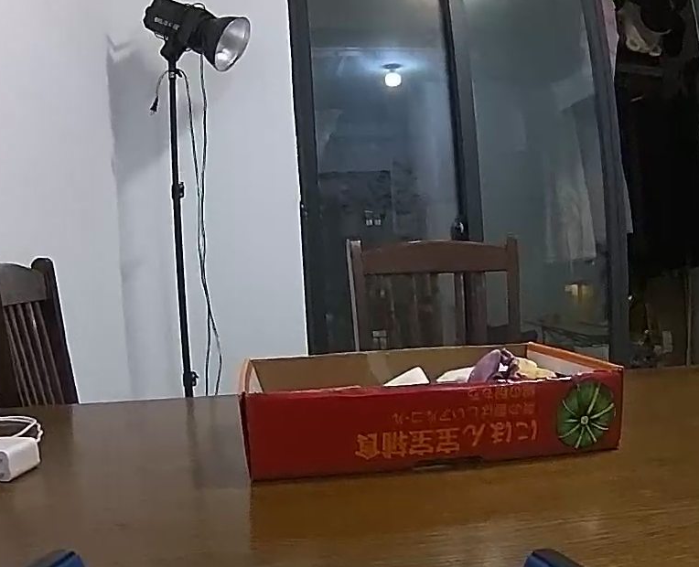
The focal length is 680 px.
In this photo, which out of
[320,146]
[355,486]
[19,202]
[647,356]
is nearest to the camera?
[355,486]

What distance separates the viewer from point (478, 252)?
156.1cm

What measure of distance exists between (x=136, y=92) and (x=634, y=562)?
7.048 feet

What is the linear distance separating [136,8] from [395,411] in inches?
82.07

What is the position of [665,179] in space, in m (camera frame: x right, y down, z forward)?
(1.475, -0.527, 2.954)

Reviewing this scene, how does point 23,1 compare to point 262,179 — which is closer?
point 23,1

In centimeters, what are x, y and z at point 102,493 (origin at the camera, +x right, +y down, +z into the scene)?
(-19.6, 16.2, 49.7)

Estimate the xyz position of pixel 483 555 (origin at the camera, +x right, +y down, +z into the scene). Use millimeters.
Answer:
(78, 152, 361)

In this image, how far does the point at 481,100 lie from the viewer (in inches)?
95.05

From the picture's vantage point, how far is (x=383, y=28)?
2384 millimetres

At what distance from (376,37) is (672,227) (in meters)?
1.625

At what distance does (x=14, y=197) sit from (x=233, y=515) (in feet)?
3.386

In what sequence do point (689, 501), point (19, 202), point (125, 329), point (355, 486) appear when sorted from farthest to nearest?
point (125, 329)
point (19, 202)
point (355, 486)
point (689, 501)

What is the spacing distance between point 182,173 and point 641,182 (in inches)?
79.88

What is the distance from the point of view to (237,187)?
2199 mm

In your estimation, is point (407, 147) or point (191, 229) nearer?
point (191, 229)

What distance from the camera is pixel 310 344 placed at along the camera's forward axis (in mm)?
2287

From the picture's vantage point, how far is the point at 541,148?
8.015ft

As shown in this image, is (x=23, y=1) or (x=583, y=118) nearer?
(x=23, y=1)

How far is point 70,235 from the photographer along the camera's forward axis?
1622 millimetres

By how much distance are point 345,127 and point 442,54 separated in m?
0.462

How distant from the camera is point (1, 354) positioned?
948 mm

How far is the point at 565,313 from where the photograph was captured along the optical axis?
8.116 feet
